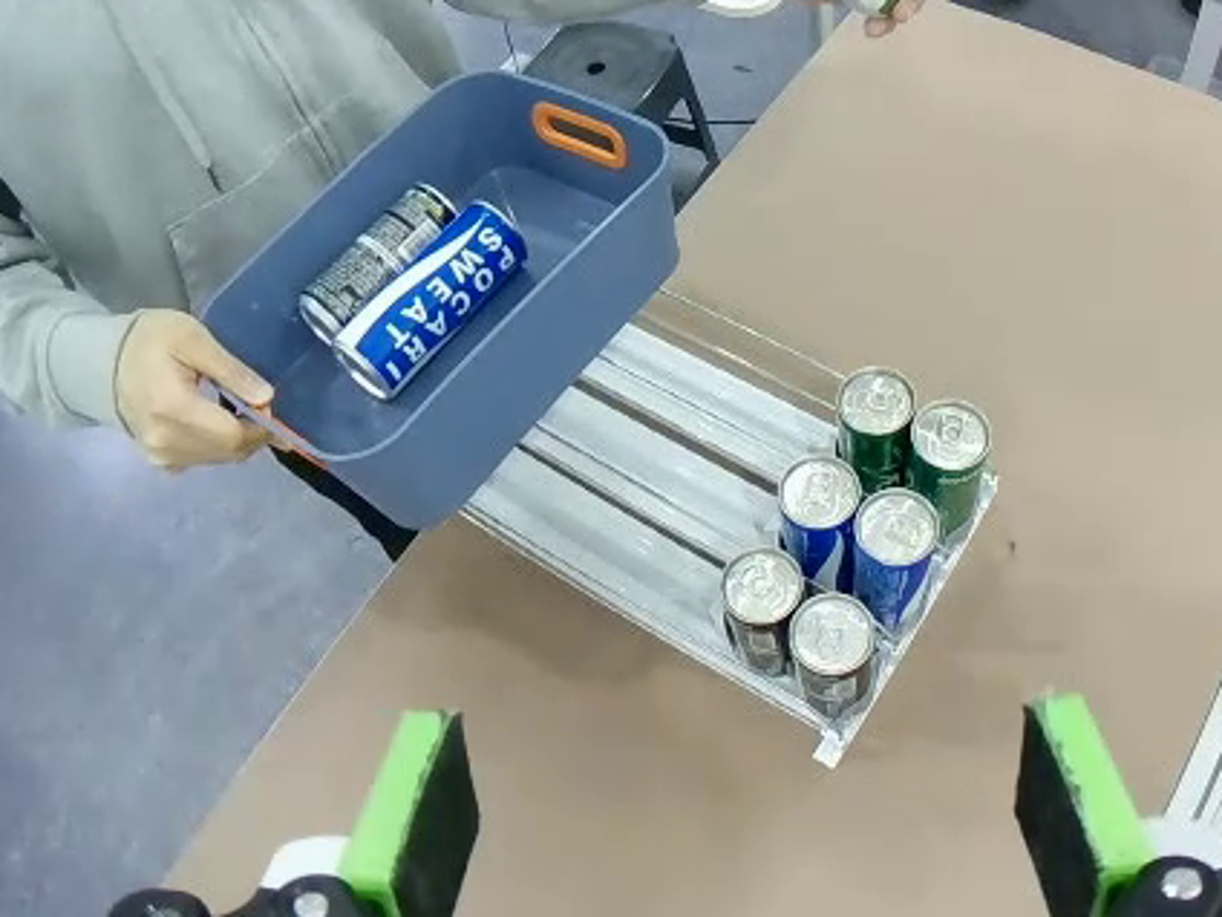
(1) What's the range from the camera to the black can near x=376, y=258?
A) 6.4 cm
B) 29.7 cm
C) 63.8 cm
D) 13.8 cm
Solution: C
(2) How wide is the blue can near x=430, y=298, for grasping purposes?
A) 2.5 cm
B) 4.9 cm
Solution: B
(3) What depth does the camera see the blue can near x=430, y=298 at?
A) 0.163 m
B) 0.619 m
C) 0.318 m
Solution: B
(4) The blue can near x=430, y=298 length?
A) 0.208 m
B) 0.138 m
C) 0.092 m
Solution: B
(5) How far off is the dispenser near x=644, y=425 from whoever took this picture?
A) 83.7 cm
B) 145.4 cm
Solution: A
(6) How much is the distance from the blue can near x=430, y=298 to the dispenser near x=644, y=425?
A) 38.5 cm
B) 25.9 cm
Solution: B
